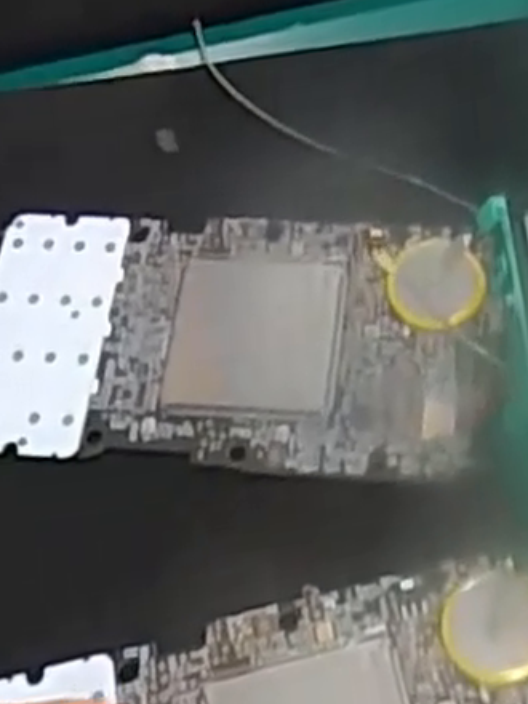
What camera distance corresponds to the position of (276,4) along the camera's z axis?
0.369 m

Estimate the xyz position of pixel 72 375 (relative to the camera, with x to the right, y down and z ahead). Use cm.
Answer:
(-4.6, 0.5, 28.6)

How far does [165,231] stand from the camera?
11.78 inches

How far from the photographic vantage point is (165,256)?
0.296 m

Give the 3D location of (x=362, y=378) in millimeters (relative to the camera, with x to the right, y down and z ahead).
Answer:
(24, 6, 272)

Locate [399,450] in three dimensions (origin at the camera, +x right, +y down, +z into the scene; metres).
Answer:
(0.032, 0.023, 0.261)

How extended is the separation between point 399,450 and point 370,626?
0.039 meters

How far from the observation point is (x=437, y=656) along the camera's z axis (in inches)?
9.65

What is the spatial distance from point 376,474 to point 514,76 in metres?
0.171

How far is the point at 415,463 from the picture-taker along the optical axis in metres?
0.260

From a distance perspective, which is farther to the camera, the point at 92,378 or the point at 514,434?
the point at 92,378

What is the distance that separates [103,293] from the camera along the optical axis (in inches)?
11.59

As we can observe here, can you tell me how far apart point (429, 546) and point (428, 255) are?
7.3 cm

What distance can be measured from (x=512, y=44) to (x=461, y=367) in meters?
0.145

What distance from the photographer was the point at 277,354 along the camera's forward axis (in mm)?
276

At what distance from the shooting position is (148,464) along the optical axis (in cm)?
27.4

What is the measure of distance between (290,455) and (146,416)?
3.7 cm

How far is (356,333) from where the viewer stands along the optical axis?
0.906 feet
